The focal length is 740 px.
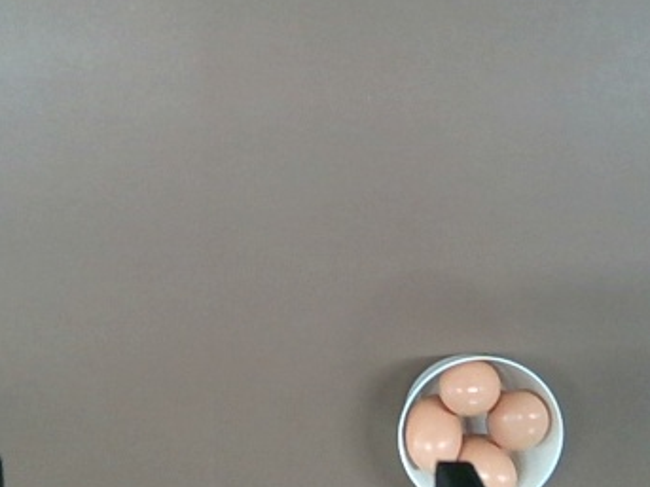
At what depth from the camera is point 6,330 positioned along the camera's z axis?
1.823 ft

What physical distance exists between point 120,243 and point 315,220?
14.9 cm

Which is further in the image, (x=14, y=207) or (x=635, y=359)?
(x=635, y=359)

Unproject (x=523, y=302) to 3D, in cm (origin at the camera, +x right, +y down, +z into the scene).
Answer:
(15.0, 4.4, 57.0)

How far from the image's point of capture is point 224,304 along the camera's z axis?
560 mm

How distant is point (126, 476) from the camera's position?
0.58 meters

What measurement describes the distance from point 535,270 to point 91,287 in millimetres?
337

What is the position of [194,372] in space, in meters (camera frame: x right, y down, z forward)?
(-0.102, 0.099, 0.567)

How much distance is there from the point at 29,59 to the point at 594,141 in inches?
16.74

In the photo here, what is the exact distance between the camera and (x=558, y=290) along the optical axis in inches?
22.43

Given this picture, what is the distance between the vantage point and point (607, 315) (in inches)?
22.59

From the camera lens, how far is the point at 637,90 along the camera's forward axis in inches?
21.70

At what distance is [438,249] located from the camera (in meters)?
0.56

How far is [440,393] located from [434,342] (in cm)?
4.2

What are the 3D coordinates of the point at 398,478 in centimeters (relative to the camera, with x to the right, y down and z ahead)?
(5.7, 18.3, 58.5)

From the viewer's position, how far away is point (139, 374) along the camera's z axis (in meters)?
0.56

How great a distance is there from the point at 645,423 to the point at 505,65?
296 mm

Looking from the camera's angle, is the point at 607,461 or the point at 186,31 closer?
the point at 186,31

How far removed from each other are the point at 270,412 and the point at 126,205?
194mm

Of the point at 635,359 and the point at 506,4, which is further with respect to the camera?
the point at 635,359

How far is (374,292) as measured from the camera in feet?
1.85
